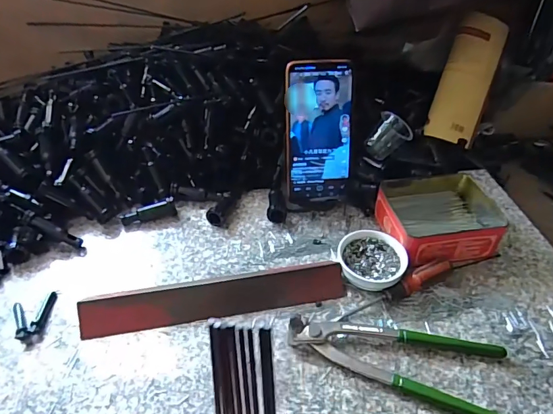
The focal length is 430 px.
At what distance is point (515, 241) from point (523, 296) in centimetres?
8.6

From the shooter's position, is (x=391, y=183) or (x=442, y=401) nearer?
(x=442, y=401)

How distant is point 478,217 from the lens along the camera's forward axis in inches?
20.74

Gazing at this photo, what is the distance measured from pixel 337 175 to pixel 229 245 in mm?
157

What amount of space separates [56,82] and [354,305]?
52.9 centimetres

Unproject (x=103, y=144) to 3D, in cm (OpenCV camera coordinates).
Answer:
(-22.4, -8.0, 55.1)

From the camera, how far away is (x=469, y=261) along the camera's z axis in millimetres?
488

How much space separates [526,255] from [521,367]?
0.515 ft

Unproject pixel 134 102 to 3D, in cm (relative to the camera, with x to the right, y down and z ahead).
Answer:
(-19.6, -14.5, 58.9)

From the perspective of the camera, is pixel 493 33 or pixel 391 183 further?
pixel 493 33

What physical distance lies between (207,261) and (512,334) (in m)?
0.324

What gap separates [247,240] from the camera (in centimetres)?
50.9

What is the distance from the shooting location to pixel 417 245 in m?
0.461

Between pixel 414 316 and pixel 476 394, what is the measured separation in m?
0.087

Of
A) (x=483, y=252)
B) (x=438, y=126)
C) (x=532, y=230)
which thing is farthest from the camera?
(x=438, y=126)

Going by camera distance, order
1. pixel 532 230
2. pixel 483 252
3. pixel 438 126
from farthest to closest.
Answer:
1. pixel 438 126
2. pixel 532 230
3. pixel 483 252

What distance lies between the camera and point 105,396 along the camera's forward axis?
367 mm

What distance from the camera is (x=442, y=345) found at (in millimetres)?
409

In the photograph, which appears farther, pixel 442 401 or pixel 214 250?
pixel 214 250

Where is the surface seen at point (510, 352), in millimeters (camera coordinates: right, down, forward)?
(223, 139, 406)

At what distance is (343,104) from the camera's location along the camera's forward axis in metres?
0.496

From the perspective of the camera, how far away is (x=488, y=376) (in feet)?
1.270

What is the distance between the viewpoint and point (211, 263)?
18.96 inches
